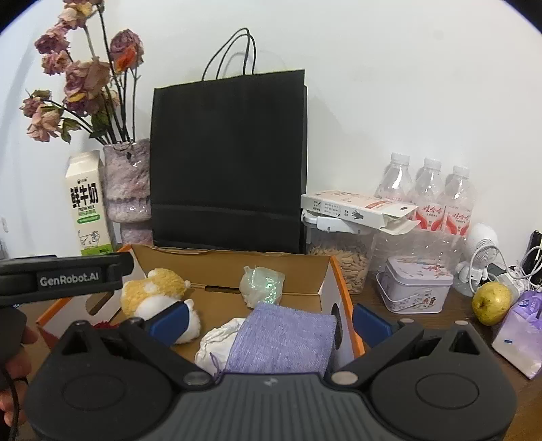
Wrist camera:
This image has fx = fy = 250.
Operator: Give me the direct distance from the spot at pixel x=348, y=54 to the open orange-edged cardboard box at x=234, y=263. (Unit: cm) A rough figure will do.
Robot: ~41 centimeters
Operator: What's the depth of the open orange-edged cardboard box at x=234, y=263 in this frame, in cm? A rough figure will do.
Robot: Close to 37 centimeters.
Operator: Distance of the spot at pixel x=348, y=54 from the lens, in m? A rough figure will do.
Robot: 0.33 meters, roughly.
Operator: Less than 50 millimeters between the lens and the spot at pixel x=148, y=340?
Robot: Nope.
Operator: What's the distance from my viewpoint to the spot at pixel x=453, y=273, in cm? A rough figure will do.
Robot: Around 40 centimeters.
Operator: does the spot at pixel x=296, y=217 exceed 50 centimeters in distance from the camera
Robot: Nope.
